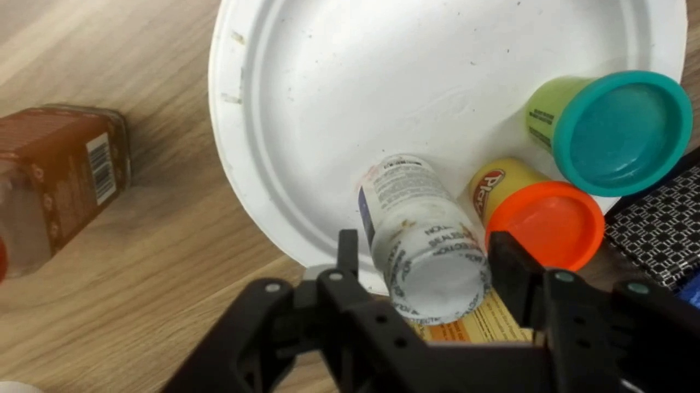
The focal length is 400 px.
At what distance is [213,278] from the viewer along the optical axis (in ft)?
0.812

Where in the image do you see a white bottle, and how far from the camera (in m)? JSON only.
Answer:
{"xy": [408, 208], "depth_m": 0.166}

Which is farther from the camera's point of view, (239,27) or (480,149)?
(480,149)

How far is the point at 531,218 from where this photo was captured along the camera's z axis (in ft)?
0.581

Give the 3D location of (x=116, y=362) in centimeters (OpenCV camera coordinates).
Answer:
(-16.1, 11.2, 27.4)

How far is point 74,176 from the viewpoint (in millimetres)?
160

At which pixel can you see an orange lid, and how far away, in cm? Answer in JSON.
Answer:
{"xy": [547, 224], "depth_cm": 17.9}

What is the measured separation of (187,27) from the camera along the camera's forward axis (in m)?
0.184

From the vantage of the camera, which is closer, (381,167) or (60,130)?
(60,130)

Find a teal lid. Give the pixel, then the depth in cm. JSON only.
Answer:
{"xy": [624, 134], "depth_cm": 16.4}

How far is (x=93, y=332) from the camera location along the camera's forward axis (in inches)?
10.29

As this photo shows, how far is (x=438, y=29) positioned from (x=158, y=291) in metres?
0.221

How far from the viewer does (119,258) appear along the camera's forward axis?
0.237m

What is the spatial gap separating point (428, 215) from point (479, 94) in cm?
8.2

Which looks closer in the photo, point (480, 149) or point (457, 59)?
point (457, 59)

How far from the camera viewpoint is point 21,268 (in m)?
0.136

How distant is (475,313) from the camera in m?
0.241

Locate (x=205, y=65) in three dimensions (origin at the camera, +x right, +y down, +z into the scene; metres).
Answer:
(-0.070, -0.064, 0.192)

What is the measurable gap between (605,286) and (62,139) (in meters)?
0.312

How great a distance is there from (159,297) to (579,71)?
0.271m
